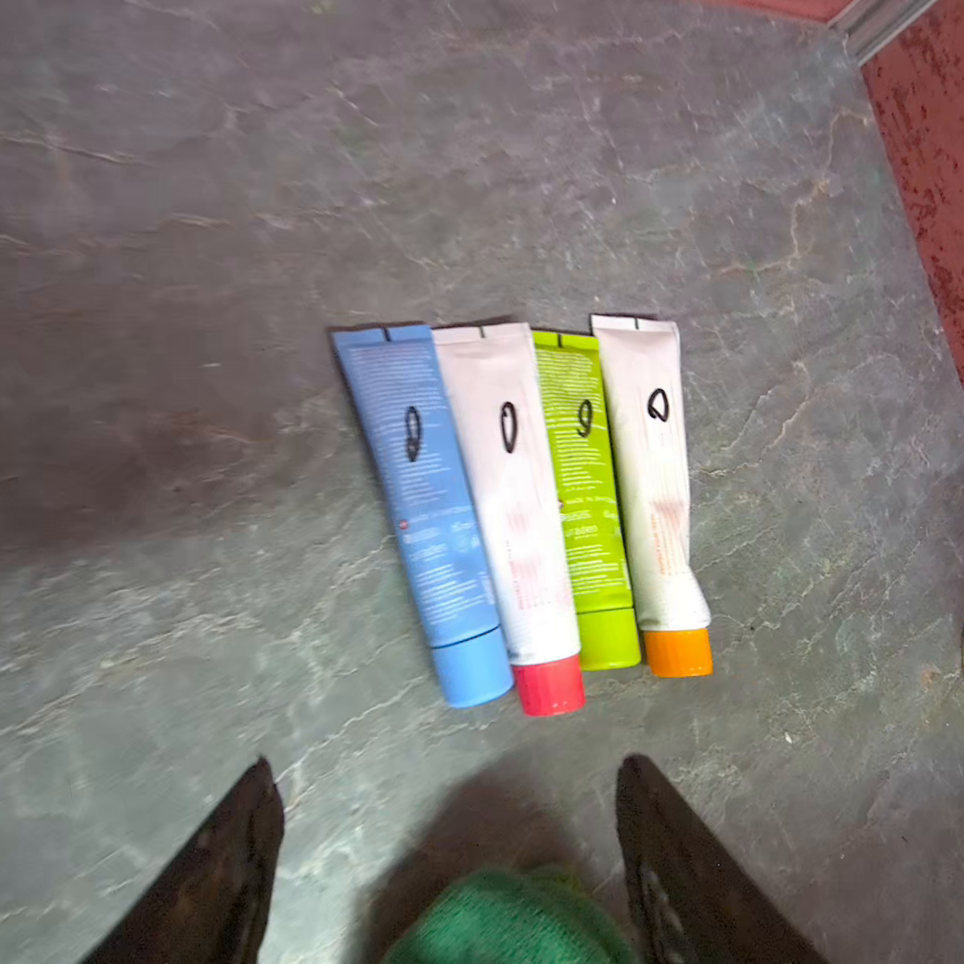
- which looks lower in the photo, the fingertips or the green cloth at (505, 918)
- the green cloth at (505, 918)
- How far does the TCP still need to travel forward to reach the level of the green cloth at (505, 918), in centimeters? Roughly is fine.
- 4 cm
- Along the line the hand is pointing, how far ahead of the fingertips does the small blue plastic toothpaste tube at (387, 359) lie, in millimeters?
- 166 mm
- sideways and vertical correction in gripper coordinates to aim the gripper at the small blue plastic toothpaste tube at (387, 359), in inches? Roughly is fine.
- 1 in left; 1 in up
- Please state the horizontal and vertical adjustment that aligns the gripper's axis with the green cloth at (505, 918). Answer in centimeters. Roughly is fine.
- 2 cm right; 12 cm down
